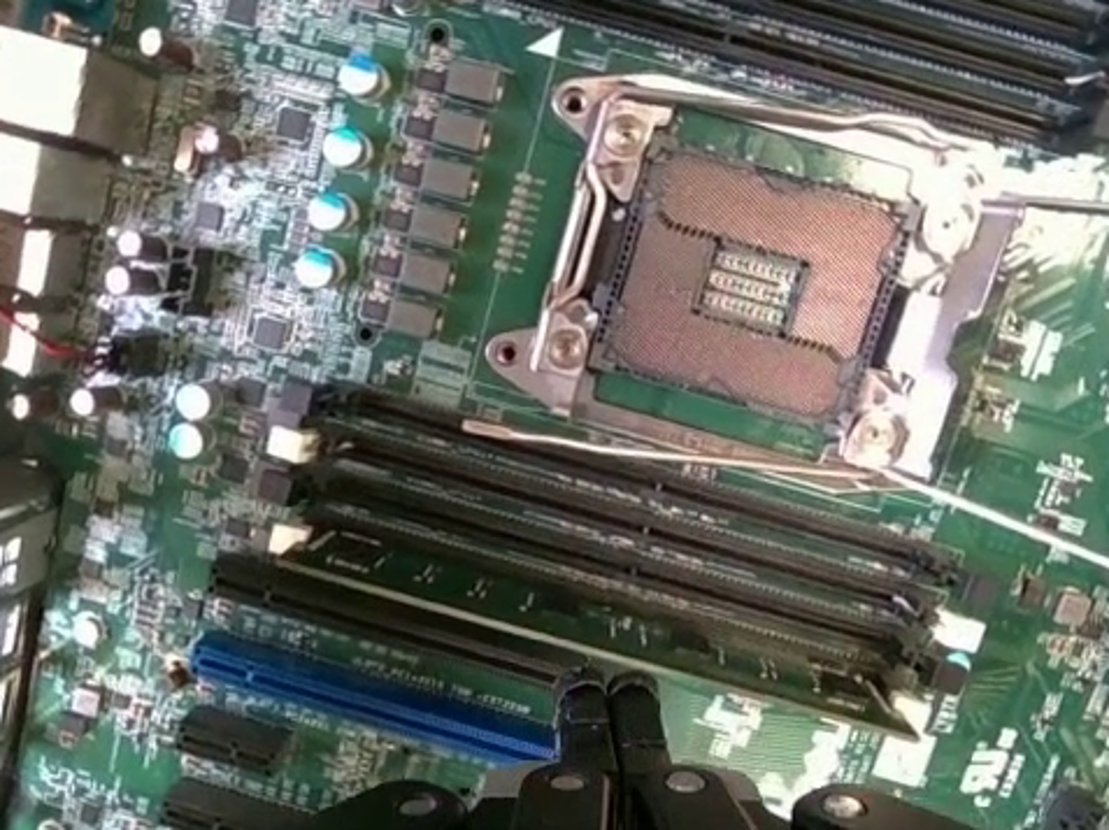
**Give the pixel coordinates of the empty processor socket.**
747,275

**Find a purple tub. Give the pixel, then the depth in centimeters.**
I can't answer that: there isn't a purple tub in the photo.

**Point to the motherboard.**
1100,642

